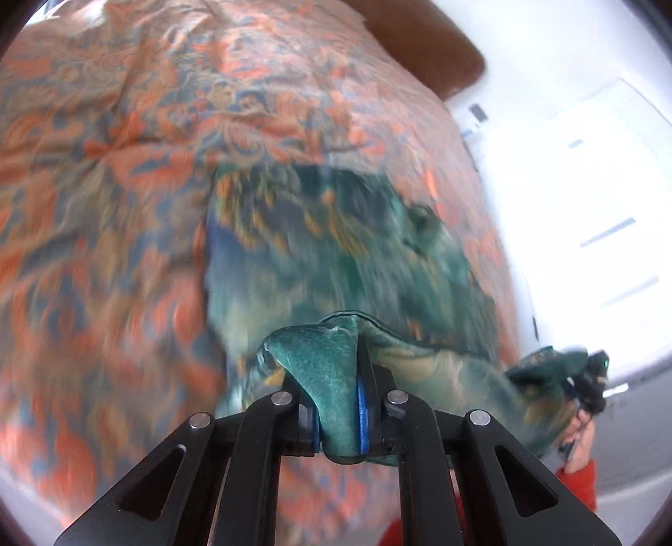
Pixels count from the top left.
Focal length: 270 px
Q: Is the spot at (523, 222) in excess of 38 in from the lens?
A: yep
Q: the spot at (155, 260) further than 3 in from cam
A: yep
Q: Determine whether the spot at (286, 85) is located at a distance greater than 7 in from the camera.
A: yep
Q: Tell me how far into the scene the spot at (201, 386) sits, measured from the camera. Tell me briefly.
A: 7.3 in or so.
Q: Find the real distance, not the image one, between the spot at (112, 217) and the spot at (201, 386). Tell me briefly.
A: About 6.9 in, straight-line.
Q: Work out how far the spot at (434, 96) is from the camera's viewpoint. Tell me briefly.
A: It's roughly 55.4 in from the lens.
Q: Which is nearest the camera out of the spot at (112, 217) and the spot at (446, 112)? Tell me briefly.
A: The spot at (112, 217) is closest.
